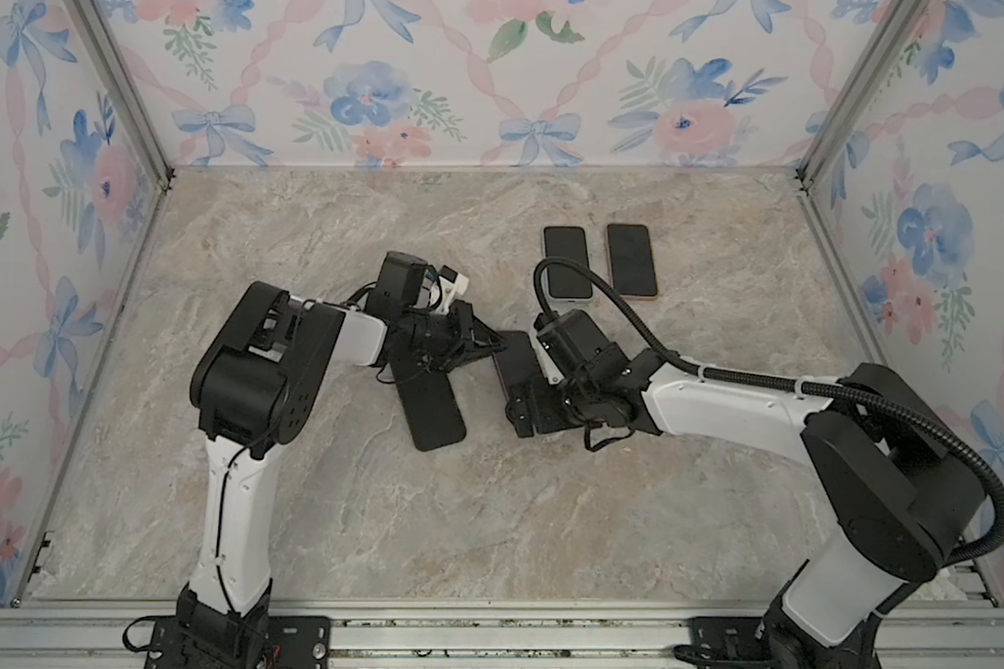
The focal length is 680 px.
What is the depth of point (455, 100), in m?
1.16
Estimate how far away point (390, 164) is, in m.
1.26
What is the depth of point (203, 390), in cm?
57.7
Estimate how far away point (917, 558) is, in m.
0.46
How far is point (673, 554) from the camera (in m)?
0.83
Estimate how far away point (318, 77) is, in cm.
112.1
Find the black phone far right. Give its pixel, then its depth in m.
(632, 274), 1.086 m
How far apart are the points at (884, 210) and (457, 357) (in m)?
0.72
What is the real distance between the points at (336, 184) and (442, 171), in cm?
19.1
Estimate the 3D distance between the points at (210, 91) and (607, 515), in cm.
89.0
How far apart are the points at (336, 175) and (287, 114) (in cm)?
14.0
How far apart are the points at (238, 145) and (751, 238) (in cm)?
90.8
